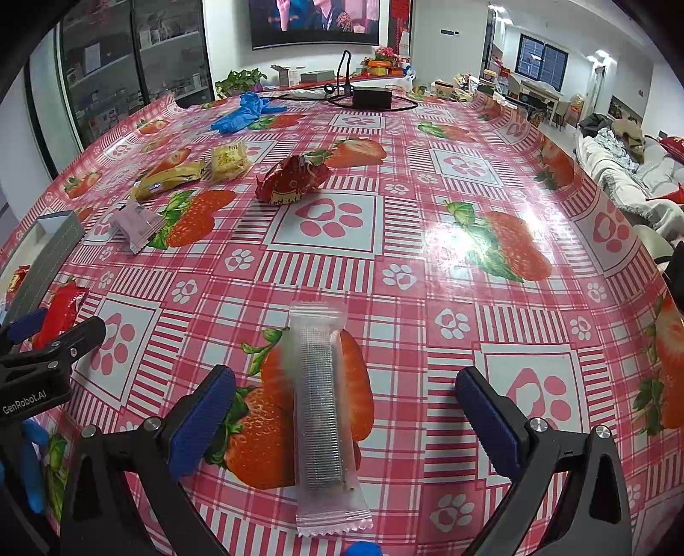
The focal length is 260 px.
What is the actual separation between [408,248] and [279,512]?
0.16 metres

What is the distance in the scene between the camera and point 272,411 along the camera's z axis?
103 mm

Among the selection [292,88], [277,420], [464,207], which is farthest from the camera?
[292,88]

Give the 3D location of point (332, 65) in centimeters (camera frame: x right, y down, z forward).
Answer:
(-12.5, -236.6, 199.6)

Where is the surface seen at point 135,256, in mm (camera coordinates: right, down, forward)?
(-167, -29, 161)

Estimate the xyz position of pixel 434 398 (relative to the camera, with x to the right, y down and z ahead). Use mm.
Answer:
(40, 47, 106)

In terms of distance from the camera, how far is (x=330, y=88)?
0.42 metres

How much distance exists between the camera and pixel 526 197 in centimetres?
20.3

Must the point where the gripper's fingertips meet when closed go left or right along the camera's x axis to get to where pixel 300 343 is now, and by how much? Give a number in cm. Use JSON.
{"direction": "left", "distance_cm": 1.9}

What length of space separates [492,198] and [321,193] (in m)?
0.15

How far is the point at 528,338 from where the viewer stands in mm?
120

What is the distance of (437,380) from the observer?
111mm

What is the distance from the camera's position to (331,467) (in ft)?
0.26

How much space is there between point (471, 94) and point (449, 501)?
60.45 inches

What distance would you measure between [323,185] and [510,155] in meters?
0.25

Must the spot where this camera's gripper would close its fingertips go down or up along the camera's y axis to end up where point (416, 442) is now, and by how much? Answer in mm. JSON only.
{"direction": "down", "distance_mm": 26}

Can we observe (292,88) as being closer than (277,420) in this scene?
No

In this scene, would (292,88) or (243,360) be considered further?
(292,88)

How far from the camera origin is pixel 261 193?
17.9 centimetres

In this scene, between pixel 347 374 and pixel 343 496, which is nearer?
pixel 343 496

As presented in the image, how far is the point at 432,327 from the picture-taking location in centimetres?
12.7

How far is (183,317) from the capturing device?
0.13 metres

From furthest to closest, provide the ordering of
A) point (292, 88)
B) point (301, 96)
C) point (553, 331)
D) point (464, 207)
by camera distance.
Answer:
point (292, 88) → point (301, 96) → point (464, 207) → point (553, 331)

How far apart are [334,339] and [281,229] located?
0.308 feet

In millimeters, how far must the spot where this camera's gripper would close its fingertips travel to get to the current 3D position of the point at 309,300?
38

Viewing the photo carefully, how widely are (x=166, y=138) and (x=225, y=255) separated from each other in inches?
16.95

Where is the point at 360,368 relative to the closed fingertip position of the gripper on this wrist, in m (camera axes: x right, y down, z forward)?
(0.006, -0.002, -0.014)
